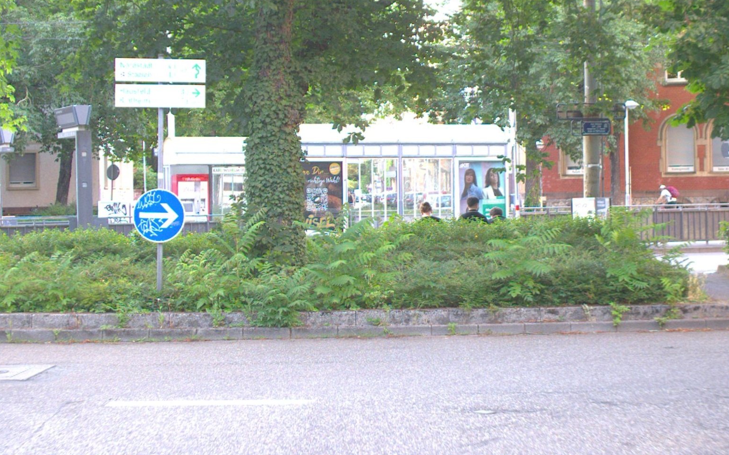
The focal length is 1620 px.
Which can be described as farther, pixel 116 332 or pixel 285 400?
pixel 116 332

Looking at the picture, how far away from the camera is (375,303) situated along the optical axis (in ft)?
59.1

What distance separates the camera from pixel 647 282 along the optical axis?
17.9 meters

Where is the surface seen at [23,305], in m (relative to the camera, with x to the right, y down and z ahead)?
(-3.80, 0.86, 18.06)

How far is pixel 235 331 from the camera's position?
1751 cm

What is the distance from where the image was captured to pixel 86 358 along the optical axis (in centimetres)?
1537

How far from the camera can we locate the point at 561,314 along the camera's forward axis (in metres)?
17.7

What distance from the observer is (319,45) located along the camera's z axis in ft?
68.4

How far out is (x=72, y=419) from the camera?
1084 centimetres

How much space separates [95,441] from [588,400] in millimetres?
3702

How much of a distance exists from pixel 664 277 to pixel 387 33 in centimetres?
541

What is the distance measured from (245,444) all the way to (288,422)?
3.44ft

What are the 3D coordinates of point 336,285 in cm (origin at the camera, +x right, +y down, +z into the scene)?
(-32, 64, 1801)

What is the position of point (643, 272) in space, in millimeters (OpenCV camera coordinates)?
(3100, 498, 17991)

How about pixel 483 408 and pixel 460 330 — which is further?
pixel 460 330

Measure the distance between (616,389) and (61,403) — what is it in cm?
416

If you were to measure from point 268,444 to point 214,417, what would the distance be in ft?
4.00

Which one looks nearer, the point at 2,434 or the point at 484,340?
the point at 2,434

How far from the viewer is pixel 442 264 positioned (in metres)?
17.9

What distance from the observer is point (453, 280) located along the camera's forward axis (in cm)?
1808

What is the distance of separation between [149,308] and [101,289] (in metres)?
0.95

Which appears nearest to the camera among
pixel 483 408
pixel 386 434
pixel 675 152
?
pixel 386 434

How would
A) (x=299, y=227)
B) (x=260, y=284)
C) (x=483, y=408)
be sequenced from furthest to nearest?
(x=299, y=227) > (x=260, y=284) > (x=483, y=408)
